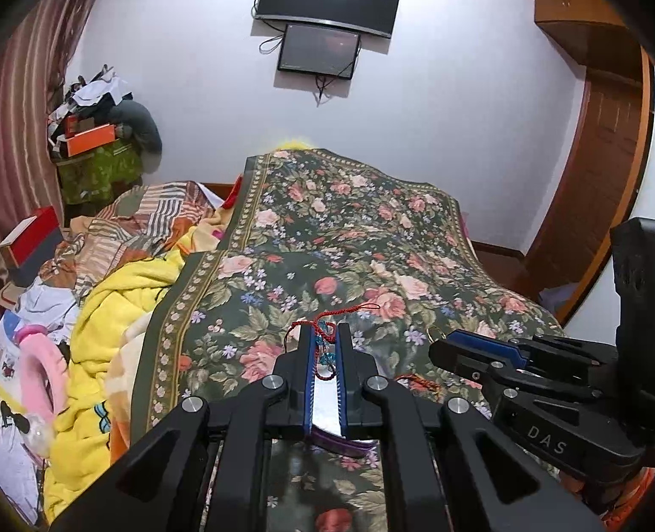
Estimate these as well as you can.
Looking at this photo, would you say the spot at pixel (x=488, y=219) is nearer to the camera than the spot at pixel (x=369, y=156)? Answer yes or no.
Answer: no
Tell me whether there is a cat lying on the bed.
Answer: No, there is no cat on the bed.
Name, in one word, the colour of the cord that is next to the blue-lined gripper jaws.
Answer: Red
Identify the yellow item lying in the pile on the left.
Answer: It is a crumpled piece of yellow fabric.
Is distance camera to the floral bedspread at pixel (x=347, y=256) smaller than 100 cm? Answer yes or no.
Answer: yes
